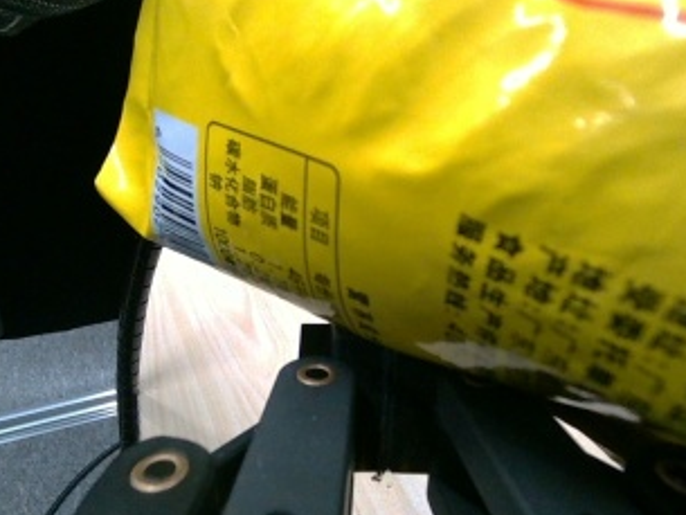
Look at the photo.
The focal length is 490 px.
Checking pixel (428, 210) against pixel (237, 322), the one with less depth is pixel (428, 210).
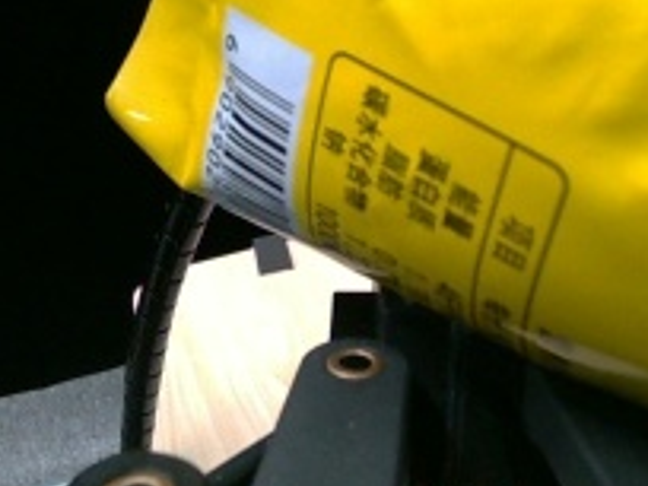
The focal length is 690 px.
Checking pixel (471, 239) against pixel (608, 27), the one with less depth is pixel (608, 27).
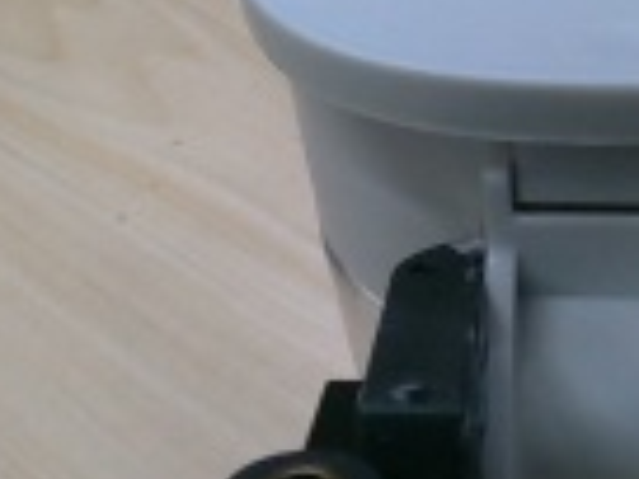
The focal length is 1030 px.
Checking pixel (561, 434) against pixel (91, 321), the one with less depth is pixel (561, 434).
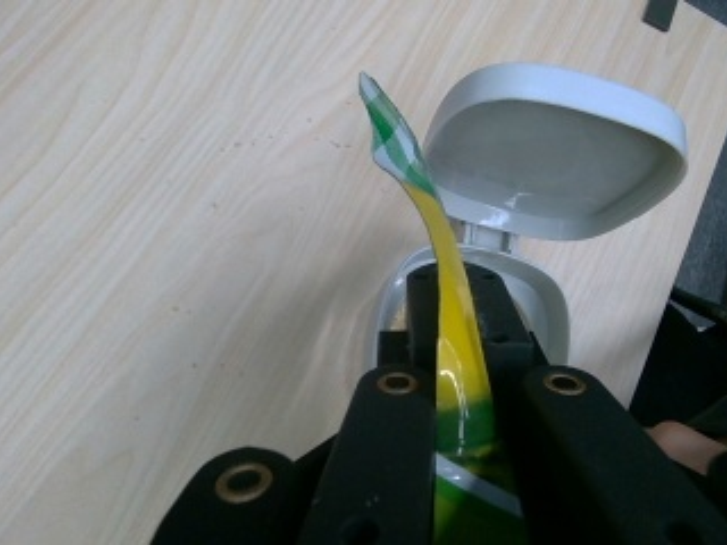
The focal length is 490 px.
Checking pixel (94, 46) against pixel (496, 169), the one with less depth is pixel (496, 169).
